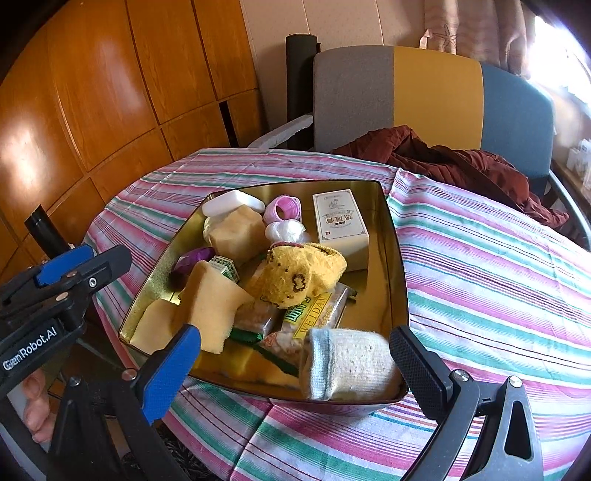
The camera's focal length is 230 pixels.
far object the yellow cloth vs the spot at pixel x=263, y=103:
spot at pixel x=263, y=103
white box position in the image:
x=340, y=222
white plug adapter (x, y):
can't see any white plug adapter
